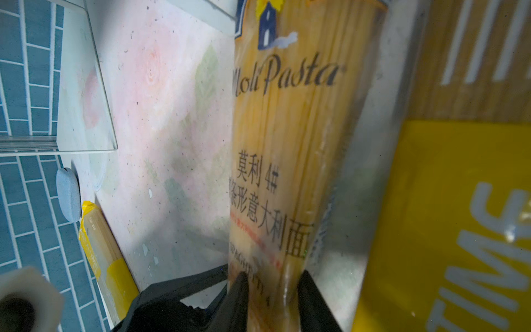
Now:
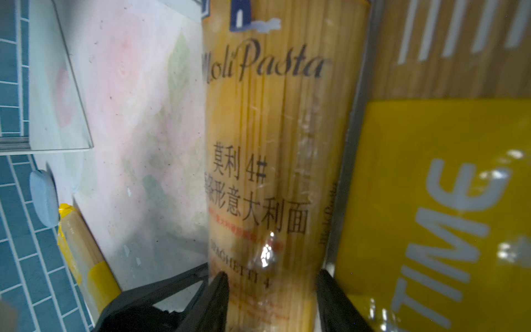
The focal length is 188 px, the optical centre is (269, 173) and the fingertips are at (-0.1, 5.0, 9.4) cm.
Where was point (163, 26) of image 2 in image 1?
[193, 38]
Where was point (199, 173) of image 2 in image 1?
[222, 179]
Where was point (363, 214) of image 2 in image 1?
[398, 232]
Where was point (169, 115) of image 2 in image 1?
[194, 122]
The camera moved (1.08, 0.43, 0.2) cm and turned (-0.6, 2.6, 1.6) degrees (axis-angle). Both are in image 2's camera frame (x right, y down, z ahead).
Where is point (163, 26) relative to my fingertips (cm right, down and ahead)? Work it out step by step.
Match in image 1: (193, 38)
Lens distortion: small
Without the rotation = (193, 38) rotated by (0.6, -2.6, -1.6) degrees = (178, 35)
Shift in x = 178 - 163 = 15 px
Pixels from centre = 178 - 269 = -91 px
Depth = (focal length × move right - pixels from centre × move ahead) / shift = (188 × 1.08 - (-91) × 0.2) / 15 = (203.04 - (-18.2)) / 15 = 221.24 / 15 = 14.7 cm
Right of the camera ≈ -8.3 cm
Down from the camera ≈ -10.8 cm
Offset = (right, down, depth) - fingertips = (-8.3, -10.8, 14.7) - (-0.1, 5.0, 9.4) = (-8.2, -15.8, 5.3) cm
Between the fingers? no
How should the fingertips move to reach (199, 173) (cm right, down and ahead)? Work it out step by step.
Match in image 1: (222, 179)
Lens distortion: small
Without the rotation = (222, 179) rotated by (0.6, -2.6, -1.6) degrees = (213, 179)
Shift in x = 213 - 199 = 14 px
Pixels from centre = 213 - 269 = -56 px
Depth = (focal length × move right - pixels from centre × move ahead) / shift = (188 × 1.08 - (-56) × 0.2) / 14 = (203.04 - (-11.2)) / 14 = 214.24 / 14 = 15.3 cm
Right of the camera = (x - centre x) × depth / focal length = (199 - 269) × 15.3 / 188 = -5.7 cm
Down from the camera = (y - centre y) × depth / focal length = (173 - 173) × 15.3 / 188 = 0.0 cm
Offset = (right, down, depth) - fingertips = (-5.7, 0.0, 15.3) - (-0.1, 5.0, 9.4) = (-5.6, -5.0, 5.9) cm
Between the fingers? no
